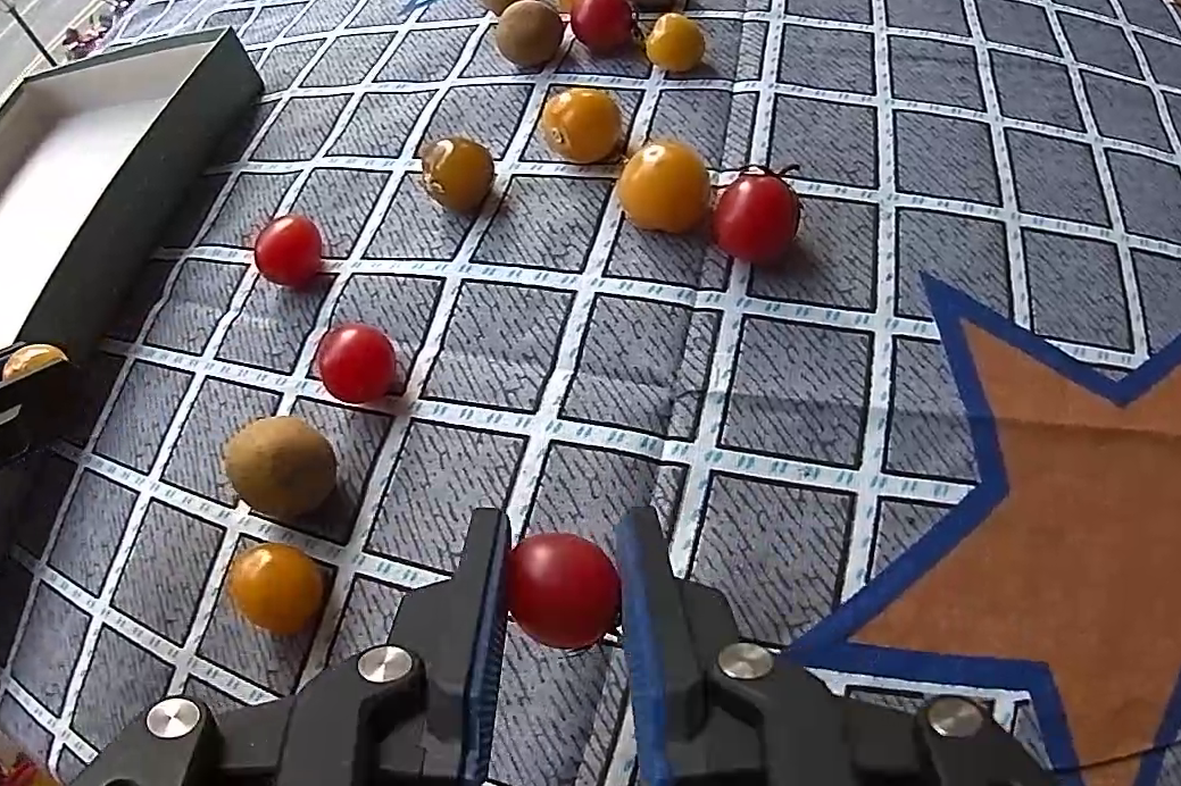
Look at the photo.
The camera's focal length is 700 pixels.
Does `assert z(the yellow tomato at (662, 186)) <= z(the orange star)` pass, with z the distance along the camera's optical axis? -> no
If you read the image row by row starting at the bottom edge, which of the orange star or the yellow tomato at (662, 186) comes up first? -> the orange star
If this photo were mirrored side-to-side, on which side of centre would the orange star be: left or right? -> left
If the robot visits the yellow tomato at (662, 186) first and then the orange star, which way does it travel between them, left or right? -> right
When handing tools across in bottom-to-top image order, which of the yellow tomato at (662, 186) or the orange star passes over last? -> the yellow tomato
